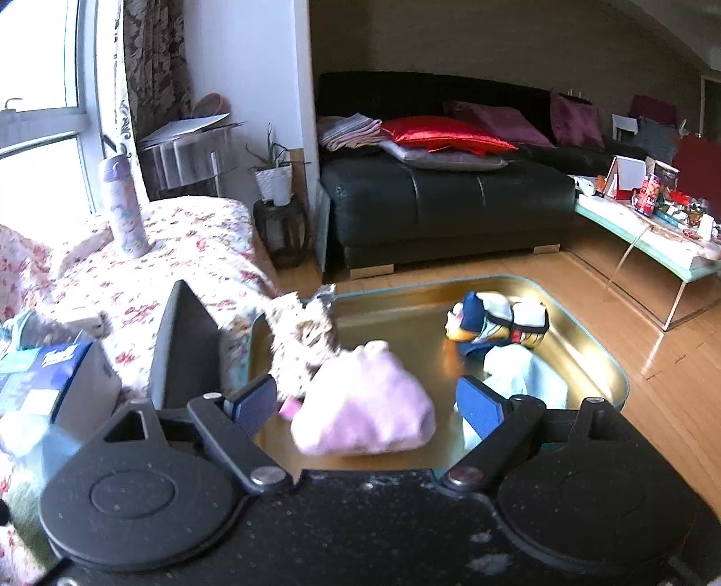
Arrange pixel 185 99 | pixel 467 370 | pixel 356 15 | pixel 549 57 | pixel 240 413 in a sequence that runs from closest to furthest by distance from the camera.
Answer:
pixel 240 413 < pixel 467 370 < pixel 185 99 < pixel 356 15 < pixel 549 57

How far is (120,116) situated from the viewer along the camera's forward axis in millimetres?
708

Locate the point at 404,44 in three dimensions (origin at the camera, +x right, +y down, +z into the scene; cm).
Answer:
(25.7, -179.1, 188.4)

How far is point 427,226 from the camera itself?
104.2cm

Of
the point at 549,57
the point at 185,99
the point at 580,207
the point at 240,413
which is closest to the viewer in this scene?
the point at 240,413

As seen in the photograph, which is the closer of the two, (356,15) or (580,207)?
(580,207)

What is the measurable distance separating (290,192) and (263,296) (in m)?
0.85

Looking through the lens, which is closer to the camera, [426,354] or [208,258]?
[426,354]

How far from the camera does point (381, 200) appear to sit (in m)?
0.97

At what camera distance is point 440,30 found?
1858 mm

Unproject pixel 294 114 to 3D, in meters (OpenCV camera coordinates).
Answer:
(-0.267, -0.667, 1.079)

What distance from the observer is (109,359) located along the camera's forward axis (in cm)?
26.2

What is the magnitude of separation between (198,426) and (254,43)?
1.31m

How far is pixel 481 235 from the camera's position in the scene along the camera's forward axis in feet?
3.70

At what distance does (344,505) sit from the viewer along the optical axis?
0.05m

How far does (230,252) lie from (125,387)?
0.27 metres

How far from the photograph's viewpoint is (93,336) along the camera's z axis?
0.28m

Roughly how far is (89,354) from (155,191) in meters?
0.83

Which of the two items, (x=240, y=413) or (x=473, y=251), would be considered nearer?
(x=240, y=413)

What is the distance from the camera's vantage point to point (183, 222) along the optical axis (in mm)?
593

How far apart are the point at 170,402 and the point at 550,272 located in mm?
1259

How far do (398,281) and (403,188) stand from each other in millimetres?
306

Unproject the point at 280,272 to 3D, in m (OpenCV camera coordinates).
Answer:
(-0.320, -0.093, 1.208)
